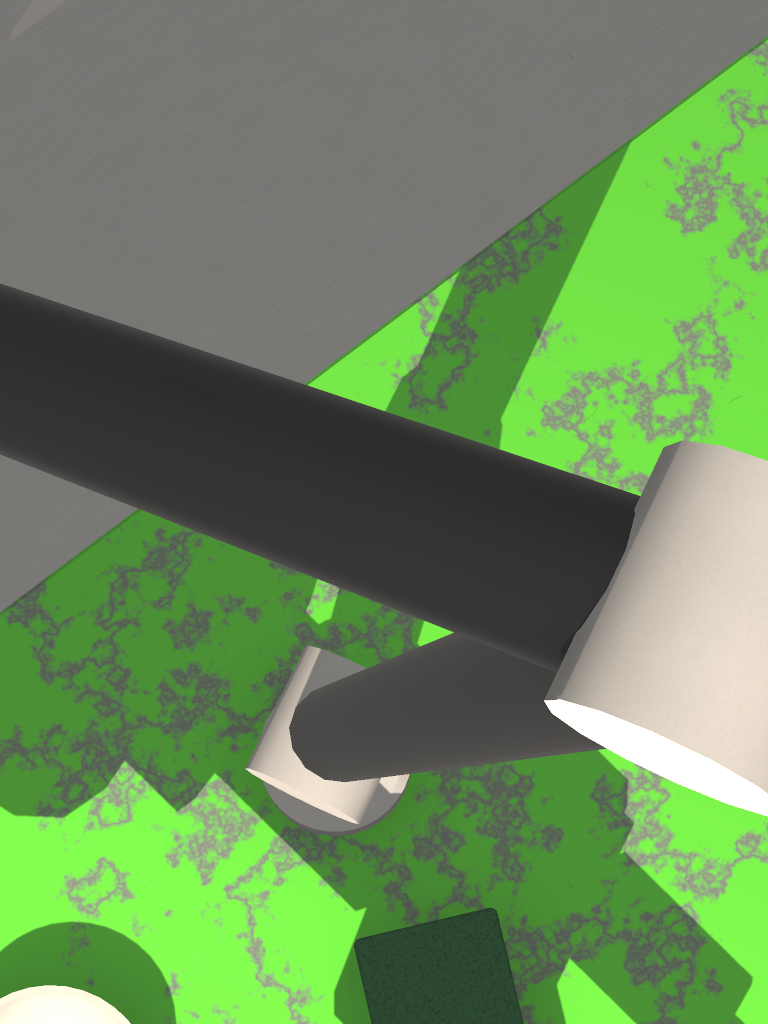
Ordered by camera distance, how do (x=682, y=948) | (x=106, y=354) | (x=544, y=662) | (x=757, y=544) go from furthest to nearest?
1. (x=682, y=948)
2. (x=106, y=354)
3. (x=544, y=662)
4. (x=757, y=544)

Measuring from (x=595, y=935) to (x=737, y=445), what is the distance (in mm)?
238

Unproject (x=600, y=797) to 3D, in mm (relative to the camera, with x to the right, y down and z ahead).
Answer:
(99, 131, 1188)

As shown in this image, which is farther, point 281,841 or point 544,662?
point 281,841

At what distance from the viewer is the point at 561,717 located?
521 millimetres

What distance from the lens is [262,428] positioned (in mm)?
567

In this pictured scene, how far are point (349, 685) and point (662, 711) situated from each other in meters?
0.436

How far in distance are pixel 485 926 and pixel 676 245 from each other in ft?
1.112

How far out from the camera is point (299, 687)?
107.0cm

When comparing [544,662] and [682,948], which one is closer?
[544,662]

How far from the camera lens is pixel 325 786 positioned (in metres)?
1.054

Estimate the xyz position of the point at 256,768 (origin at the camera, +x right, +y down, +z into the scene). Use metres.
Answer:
(-0.052, 0.105, 1.065)

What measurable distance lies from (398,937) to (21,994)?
16.8cm

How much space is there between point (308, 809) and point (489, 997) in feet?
0.376

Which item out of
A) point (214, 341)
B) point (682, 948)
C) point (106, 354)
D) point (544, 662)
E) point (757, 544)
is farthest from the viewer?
point (214, 341)

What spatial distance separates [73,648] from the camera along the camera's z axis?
120.1cm

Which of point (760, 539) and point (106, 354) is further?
point (106, 354)

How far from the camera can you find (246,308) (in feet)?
6.160

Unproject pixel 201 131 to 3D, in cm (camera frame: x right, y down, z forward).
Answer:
(-13.4, -28.0, 190.4)

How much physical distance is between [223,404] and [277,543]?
0.035 metres

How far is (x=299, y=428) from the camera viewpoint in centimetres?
56.2

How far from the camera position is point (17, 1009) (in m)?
1.152

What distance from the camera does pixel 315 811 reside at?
1152 mm
